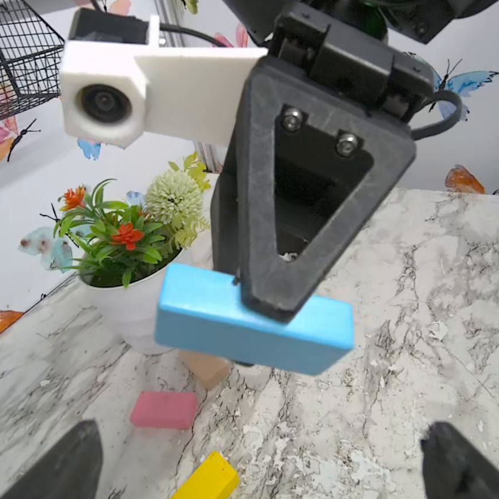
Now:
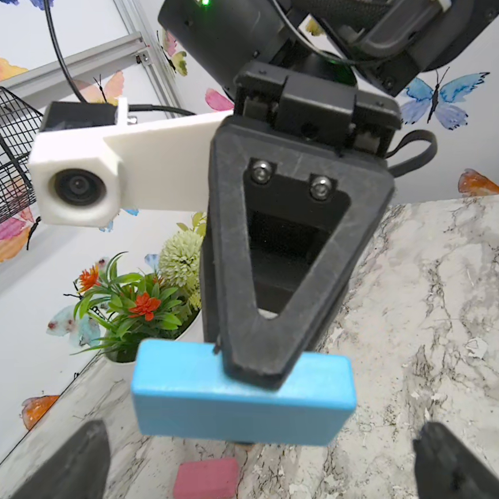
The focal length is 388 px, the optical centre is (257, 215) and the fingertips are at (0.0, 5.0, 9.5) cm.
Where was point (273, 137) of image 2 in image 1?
[307, 86]
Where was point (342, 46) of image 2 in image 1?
out of view
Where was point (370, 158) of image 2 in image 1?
[396, 122]
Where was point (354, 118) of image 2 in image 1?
[389, 80]
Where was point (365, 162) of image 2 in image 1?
[391, 125]
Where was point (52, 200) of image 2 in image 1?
[76, 112]
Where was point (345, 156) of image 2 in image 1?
[373, 116]
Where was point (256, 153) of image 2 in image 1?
[289, 100]
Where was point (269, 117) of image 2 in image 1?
[305, 64]
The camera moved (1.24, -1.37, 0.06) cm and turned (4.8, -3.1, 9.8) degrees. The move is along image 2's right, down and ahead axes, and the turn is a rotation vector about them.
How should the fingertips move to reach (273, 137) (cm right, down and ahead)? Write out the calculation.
Same point in image 1: (307, 86)
Lens distortion: small, but non-square pixels can throw off triangulation
Depth ≈ 13.4 cm
Right of the camera ≈ 0.5 cm
Down from the camera ≈ -2.5 cm
Offset = (right, down, depth) − fingertips = (0.5, -2.5, 13.4) − (0.0, 5.0, 9.5) = (0.5, -7.5, 3.9) cm
Would the fingertips close on that exact spot? no
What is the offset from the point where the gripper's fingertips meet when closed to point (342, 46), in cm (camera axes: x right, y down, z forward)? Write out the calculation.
Same point in image 1: out of view, so can't triangulate
Depth ≈ 18.5 cm
Right of the camera ≈ 4.0 cm
Down from the camera ≈ -7.6 cm
Offset = (right, down, depth) − fingertips = (4.0, -7.6, 18.5) − (0.0, 5.0, 9.5) = (4.0, -12.6, 9.0) cm
Would the fingertips close on that exact spot? no
